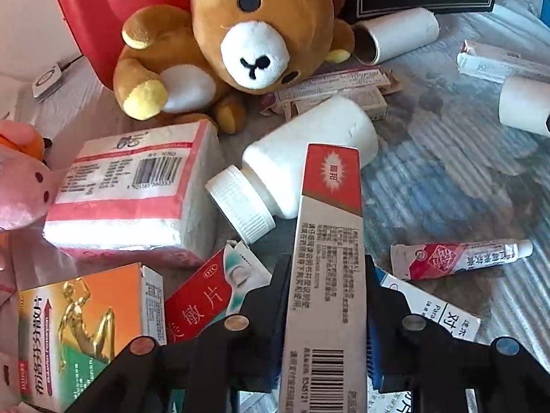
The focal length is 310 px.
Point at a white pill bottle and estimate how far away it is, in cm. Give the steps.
Pixel: (259, 190)
Edges: (225, 215), (365, 113)
Apparent size = √((365 - 225)² + (215 - 113)²) = 173 px
True size ≈ 9.9 cm
Distance from the camera = focal length × true size / apparent size = 310 × 9.9 / 173 = 17.7 cm
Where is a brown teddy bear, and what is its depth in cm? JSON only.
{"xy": [259, 27], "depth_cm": 17.0}
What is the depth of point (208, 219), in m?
0.169
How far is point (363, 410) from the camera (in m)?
0.062
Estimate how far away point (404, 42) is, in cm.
28.6
